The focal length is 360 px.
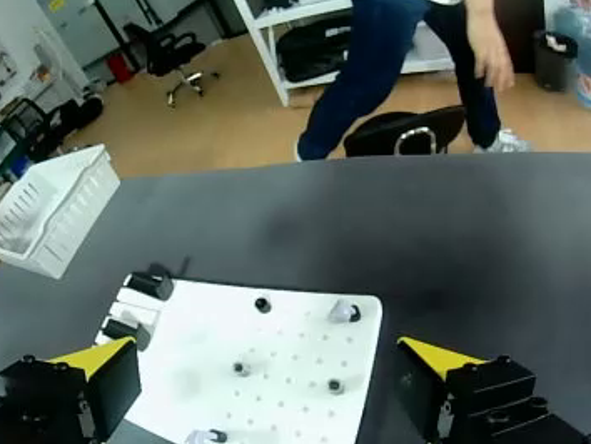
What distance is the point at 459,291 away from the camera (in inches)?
10.24

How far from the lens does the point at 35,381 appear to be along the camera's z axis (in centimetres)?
5.9

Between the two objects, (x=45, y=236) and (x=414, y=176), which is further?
(x=45, y=236)

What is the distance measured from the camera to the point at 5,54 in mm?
2878

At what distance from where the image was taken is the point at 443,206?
1.050ft

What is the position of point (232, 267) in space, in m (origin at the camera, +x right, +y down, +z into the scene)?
(-0.065, 0.048, 0.361)

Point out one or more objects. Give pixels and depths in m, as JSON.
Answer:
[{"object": "board", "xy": [282, 409], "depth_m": 0.240}]

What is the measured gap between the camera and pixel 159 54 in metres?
2.387

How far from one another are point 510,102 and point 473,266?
5.418 ft

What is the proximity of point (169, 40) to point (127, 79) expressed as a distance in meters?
2.150

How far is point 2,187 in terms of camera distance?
2.880m

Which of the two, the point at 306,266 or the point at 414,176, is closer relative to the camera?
the point at 306,266

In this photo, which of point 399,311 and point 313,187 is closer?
point 399,311

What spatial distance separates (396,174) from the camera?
36.9 cm

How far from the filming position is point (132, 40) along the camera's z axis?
12.554 feet

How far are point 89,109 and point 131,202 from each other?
153.68 inches

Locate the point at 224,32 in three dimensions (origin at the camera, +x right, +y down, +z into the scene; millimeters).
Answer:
(-806, -2223, 3659)

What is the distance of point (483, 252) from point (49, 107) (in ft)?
16.607
